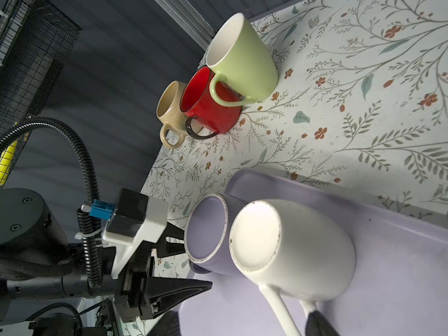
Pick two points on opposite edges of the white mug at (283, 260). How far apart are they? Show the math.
Real size ~ 11.2 cm
Opposite edges: (232, 224), (334, 297)
Size in the image = sqrt((334 - 232)**2 + (297 - 224)**2) = 125 px
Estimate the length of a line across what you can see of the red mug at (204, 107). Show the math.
Real size ~ 11.2 cm
Opposite edges: (187, 85), (224, 132)
Size in the image = sqrt((224 - 187)**2 + (132 - 85)**2) = 60 px
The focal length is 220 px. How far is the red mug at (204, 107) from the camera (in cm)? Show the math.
Distance = focal length * real size / size in the image = 220 * 11.2 / 60 = 41.1 cm
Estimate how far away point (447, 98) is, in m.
0.20
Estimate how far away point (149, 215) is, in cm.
20.0
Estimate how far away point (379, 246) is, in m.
0.20
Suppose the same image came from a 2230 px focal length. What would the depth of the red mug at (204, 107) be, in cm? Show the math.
Distance = focal length * real size / size in the image = 2230 * 11.2 / 60 = 416.3 cm
